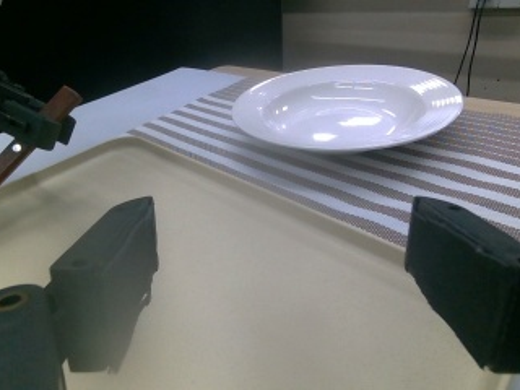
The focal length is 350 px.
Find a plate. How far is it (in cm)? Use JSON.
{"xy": [351, 108], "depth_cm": 38.4}
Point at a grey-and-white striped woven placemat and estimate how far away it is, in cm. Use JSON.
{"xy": [502, 164], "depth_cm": 27.5}
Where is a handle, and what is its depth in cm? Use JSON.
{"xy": [67, 99], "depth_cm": 27.1}
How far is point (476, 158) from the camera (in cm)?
28.6
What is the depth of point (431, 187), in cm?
26.2
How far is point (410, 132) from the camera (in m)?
0.28
